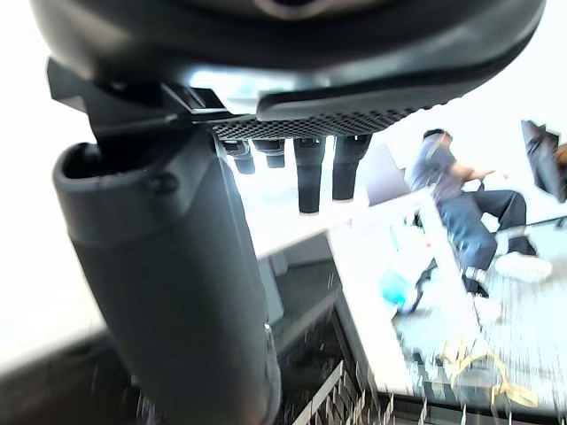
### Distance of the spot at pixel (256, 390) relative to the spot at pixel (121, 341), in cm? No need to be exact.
6 centimeters

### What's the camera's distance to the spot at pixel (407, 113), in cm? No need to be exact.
6 centimeters

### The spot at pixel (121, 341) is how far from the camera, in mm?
70 millimeters

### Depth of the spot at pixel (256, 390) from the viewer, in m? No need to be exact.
0.10 meters

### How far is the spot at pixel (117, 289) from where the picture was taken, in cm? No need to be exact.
6 centimeters

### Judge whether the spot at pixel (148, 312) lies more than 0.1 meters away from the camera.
no

